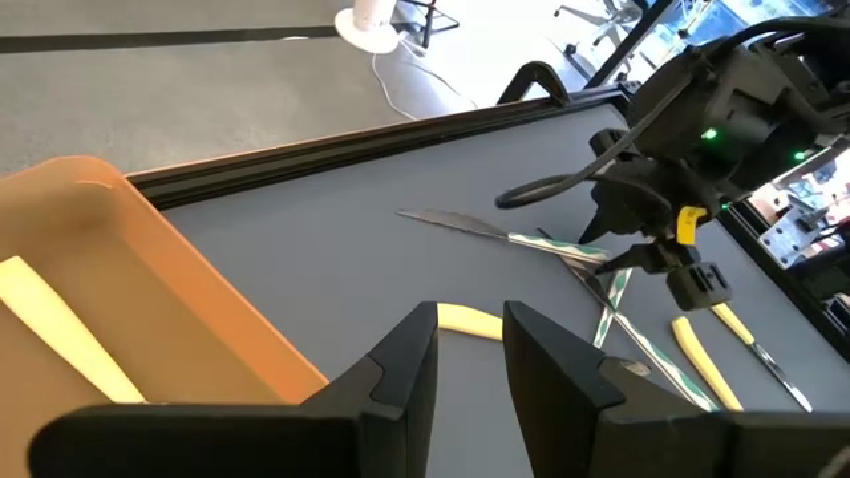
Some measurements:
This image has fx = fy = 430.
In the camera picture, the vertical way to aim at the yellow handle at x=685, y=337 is down.
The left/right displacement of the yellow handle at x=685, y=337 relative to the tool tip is twenty-five centimetres right.
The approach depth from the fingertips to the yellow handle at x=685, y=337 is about twenty-seven centimetres.
